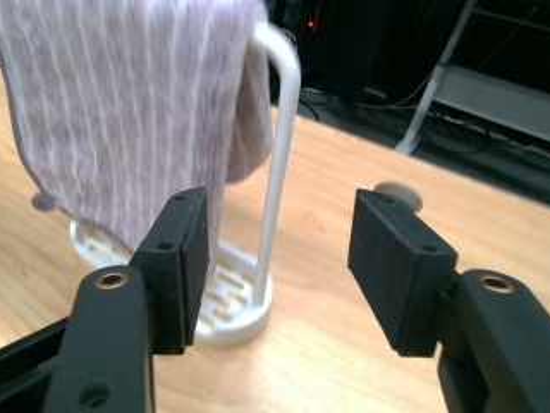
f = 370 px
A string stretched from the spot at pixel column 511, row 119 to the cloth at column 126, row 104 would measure 1.596 meters.
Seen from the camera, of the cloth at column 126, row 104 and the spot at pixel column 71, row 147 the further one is the spot at pixel column 71, row 147.
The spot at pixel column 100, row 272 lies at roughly 0.068 meters from the camera.
